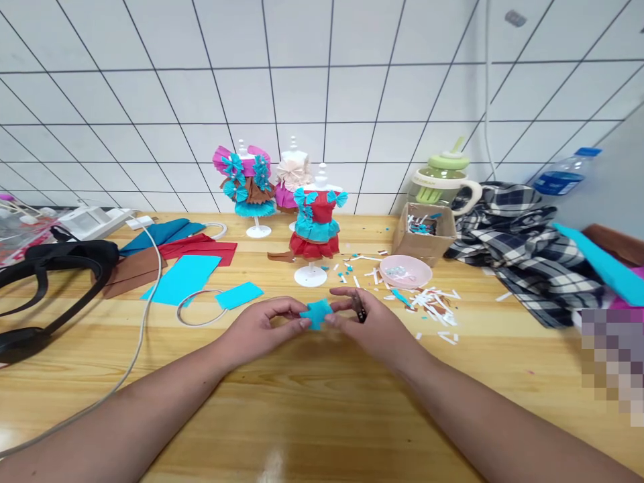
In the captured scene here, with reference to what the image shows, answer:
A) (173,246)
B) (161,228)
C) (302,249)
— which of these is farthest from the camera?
(161,228)

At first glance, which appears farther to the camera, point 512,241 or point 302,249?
point 512,241

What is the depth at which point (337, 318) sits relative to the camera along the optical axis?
26.0 centimetres

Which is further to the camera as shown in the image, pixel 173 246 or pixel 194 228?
pixel 194 228

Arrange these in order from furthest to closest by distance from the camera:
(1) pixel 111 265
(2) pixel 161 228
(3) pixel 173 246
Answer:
(2) pixel 161 228
(3) pixel 173 246
(1) pixel 111 265

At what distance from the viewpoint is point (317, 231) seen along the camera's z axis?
0.276 m

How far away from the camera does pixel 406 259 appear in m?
0.420

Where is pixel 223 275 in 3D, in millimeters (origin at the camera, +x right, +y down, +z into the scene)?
(-194, 88, 397)

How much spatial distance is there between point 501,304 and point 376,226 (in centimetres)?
32.0

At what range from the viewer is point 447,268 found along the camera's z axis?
0.448m

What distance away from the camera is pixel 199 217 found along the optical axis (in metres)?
0.582

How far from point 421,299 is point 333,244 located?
0.209 meters

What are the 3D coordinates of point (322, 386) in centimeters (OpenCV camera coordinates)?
(0.0, 23.6, 25.3)

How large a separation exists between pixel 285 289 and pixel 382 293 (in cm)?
17.4

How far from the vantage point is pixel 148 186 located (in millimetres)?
536

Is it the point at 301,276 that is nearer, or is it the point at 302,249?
the point at 302,249

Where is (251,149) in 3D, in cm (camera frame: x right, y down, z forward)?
(-13.6, -23.3, 39.7)

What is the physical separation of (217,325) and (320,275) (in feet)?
0.661

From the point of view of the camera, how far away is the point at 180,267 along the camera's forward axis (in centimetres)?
40.5

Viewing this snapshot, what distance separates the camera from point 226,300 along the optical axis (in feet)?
1.110

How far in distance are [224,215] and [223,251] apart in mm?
207

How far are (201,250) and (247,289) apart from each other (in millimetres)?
177

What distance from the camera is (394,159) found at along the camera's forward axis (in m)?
0.494
